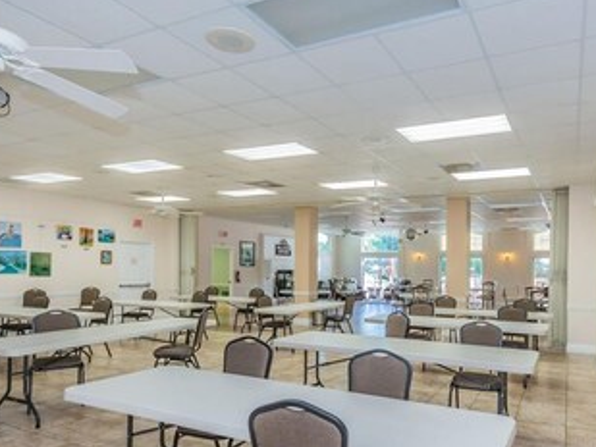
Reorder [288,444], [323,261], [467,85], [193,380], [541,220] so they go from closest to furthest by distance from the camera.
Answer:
[288,444] < [193,380] < [467,85] < [541,220] < [323,261]

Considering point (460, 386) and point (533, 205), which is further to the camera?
point (533, 205)

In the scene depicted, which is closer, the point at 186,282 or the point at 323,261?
the point at 186,282

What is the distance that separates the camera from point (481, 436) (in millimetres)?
1714

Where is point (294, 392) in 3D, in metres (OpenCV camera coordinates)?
(0.00, 1.01, 2.60)

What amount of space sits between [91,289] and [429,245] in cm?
1256

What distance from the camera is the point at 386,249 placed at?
66.2 feet

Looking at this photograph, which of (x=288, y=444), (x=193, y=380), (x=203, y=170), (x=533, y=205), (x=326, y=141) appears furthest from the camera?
(x=533, y=205)

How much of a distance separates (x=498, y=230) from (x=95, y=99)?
1478cm

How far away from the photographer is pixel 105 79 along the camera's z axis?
13.4 ft

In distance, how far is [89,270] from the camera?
1093 cm

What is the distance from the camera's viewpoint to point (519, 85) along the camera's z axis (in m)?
3.54

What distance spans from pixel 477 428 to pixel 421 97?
291 centimetres

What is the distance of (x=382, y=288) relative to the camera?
19.8 m

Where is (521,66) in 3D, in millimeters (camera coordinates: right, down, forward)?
(1649, -1125, 3213)

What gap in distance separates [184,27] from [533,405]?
4.57 metres

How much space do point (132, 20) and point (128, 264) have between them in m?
9.49

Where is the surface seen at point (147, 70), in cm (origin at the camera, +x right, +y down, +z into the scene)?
(-106, -111, 382)

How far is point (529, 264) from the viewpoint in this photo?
1501 cm

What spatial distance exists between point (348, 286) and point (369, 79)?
1504cm

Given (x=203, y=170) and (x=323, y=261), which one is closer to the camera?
(x=203, y=170)

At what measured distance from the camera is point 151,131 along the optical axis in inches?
215

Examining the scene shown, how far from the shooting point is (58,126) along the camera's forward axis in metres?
5.51
